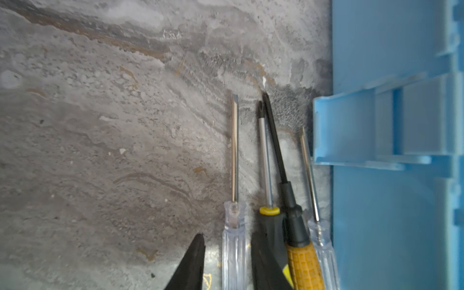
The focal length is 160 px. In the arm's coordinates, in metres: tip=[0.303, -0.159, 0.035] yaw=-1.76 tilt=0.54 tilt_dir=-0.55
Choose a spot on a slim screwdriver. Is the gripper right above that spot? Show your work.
Slim screwdriver: at (269, 216)
Spot straight below the gripper: (218, 225)
Offset right in the image ≈ 0.034 m
Offset up in the image ≈ 0.009 m
Image right, in the arm's axes = (cos(yaw), sin(yaw)) = (cos(-1.76), sin(-1.76)) = (-0.188, -0.982)
Image up, in the arm's axes = (-sin(yaw), cos(yaw)) = (0.982, -0.188)
Move = offset right × image right + offset up × image up = 0.034 × (-0.188, -0.982) + 0.009 × (0.982, -0.188) = (0.002, -0.035) m
Goal = tip + move = (0.303, -0.159) + (0.002, -0.035) = (0.305, -0.194) m
Length of the move = √(0.002² + (-0.035)²) = 0.035 m
Lined up (within 0.02 m)? 0.035 ≥ 0.02, so no
